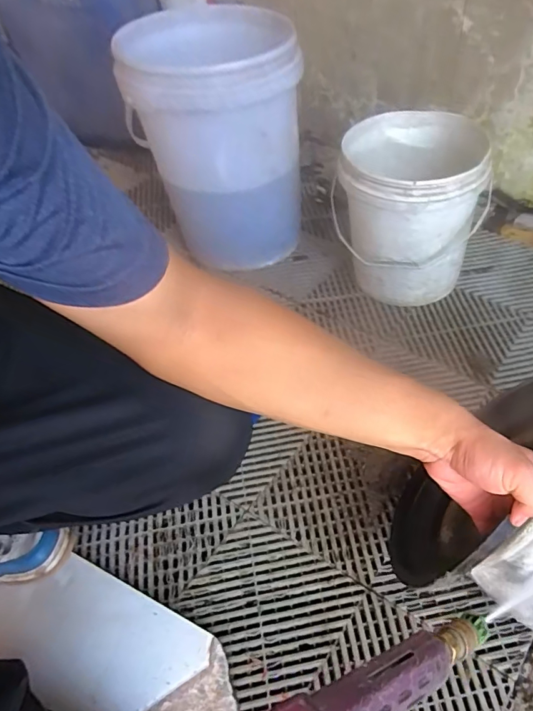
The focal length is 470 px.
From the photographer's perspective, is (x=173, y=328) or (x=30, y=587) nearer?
(x=173, y=328)

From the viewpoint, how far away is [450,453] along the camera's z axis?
0.37 m

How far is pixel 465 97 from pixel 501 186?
0.20 meters

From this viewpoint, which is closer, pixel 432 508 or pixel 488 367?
pixel 432 508

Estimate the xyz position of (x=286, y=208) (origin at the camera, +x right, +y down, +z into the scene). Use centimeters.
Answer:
(5.2, -27.1, 98.4)

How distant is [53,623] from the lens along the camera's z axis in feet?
1.94

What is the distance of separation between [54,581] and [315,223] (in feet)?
2.88

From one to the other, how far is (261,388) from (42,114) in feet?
0.66

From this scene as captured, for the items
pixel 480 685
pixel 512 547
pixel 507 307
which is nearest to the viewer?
pixel 512 547

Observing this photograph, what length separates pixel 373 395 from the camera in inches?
14.71

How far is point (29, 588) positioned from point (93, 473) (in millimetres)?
364

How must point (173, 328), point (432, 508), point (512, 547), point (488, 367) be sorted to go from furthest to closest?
point (488, 367), point (432, 508), point (512, 547), point (173, 328)

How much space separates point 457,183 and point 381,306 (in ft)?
0.87

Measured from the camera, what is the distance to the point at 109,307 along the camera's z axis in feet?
1.05

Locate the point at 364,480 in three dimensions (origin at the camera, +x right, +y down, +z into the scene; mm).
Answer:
(147, 187, 658)

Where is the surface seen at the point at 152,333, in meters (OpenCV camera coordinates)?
(-0.073, -0.010, 0.347)

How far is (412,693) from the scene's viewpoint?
0.22m

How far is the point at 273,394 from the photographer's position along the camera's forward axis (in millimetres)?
375

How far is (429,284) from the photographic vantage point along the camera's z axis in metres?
0.86

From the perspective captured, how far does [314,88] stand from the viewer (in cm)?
129.2

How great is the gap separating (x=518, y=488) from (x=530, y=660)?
32.2cm

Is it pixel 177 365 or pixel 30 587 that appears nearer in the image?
pixel 177 365

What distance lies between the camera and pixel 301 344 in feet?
1.23
